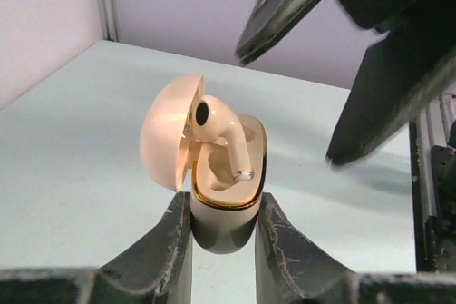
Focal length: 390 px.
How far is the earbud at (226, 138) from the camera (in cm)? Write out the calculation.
Real size ≈ 2.7 cm
Edge pixels: (195, 103), (251, 165)
Apparent size = √((251 - 195)² + (165 - 103)²) = 84 px
Distance = focal length · real size / apparent size = 390 · 2.7 / 84 = 12.5 cm
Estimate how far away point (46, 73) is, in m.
0.79
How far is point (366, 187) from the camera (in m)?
0.60
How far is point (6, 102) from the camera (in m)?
0.71
